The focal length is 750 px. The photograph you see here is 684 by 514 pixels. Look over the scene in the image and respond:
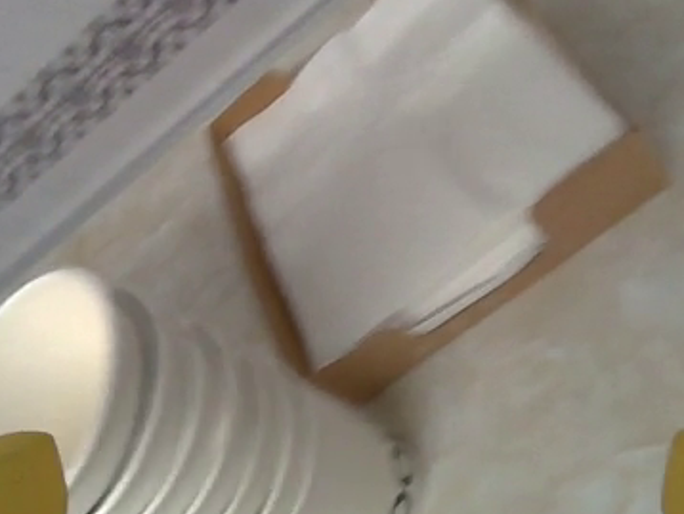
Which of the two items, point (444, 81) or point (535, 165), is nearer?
point (535, 165)

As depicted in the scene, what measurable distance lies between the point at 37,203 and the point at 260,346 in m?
0.318

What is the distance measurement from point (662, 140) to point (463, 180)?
0.102 meters

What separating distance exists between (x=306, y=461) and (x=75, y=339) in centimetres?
10.3

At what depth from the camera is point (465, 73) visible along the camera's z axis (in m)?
0.405

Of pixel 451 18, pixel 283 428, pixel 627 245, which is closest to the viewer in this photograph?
pixel 283 428

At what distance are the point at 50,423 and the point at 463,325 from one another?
0.702 feet

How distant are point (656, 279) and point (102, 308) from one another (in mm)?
247

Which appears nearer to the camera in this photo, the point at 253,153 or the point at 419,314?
the point at 419,314

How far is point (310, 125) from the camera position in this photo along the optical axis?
1.546ft

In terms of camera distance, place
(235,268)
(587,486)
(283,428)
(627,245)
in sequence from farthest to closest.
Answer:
(235,268)
(627,245)
(587,486)
(283,428)

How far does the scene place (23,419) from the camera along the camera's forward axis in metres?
0.258

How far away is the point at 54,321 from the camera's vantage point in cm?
26.2

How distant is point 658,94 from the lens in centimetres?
38.2

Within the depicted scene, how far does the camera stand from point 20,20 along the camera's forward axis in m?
0.546

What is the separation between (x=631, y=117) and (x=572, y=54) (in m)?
0.059

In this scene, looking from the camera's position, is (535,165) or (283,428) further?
(535,165)

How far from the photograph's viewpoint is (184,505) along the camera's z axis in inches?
10.15

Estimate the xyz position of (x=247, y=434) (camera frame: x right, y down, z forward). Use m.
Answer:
(-0.033, 0.063, 0.275)

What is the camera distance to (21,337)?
0.268 metres

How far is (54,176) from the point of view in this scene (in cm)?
66.4

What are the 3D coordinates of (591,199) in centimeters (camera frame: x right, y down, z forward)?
(11.7, -2.7, 35.0)

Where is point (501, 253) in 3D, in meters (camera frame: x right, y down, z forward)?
(0.077, -0.002, 0.361)
